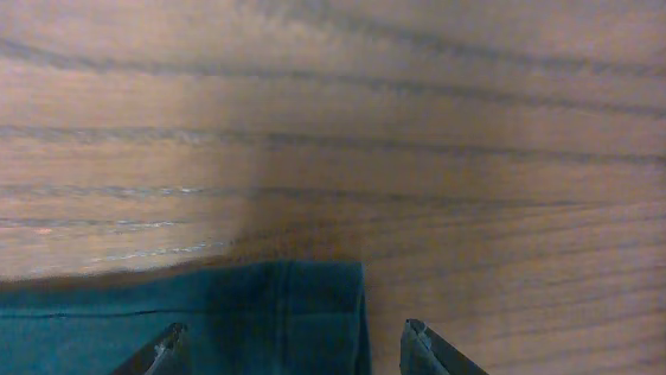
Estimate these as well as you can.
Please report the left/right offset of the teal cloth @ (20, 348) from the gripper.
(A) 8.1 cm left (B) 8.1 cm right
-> A
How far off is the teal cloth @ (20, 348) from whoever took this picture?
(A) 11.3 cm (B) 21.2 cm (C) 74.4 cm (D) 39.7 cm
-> A
